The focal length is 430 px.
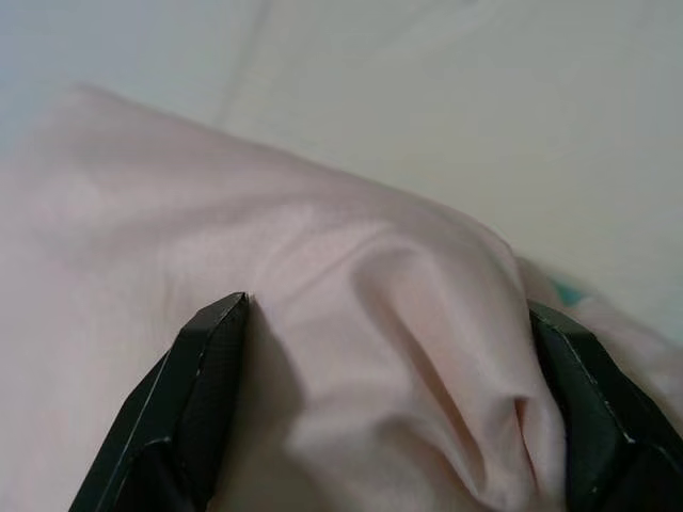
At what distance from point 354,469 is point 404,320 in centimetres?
2.9

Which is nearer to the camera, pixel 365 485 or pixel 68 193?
pixel 365 485

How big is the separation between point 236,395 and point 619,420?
7.2cm

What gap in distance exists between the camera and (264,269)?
0.108m

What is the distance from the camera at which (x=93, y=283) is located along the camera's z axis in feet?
0.387

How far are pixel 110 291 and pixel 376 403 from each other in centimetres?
7.9

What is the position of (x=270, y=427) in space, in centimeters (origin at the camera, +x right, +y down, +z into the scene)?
(-1.5, 3.6, 8.9)

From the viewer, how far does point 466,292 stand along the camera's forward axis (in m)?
0.082

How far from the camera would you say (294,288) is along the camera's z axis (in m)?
0.101

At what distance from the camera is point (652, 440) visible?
0.210 feet

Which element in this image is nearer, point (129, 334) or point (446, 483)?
point (446, 483)

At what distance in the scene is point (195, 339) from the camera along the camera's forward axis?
0.265 ft

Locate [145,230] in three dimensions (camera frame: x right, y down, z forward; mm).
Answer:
(-54, -5, 120)

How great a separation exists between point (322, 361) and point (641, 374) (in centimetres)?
6.9

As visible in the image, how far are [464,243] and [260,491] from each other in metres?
0.063

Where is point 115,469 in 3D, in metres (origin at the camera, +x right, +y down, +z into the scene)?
(-0.032, 0.031, 0.062)

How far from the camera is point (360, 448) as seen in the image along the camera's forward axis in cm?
7.8

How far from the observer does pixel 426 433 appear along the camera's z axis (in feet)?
0.257

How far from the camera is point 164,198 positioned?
12.2 centimetres

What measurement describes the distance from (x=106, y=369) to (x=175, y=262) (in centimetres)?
3.1

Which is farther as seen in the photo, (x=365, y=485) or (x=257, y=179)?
(x=257, y=179)
